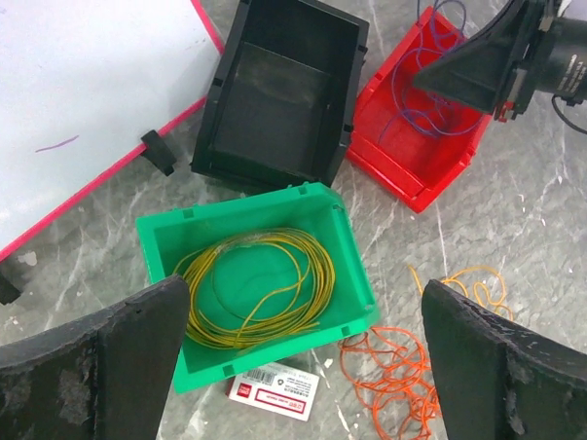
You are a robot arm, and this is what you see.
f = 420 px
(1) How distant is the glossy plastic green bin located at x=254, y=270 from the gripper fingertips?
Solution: The separation between the fingertips and the glossy plastic green bin located at x=254, y=270 measures 0.235 m.
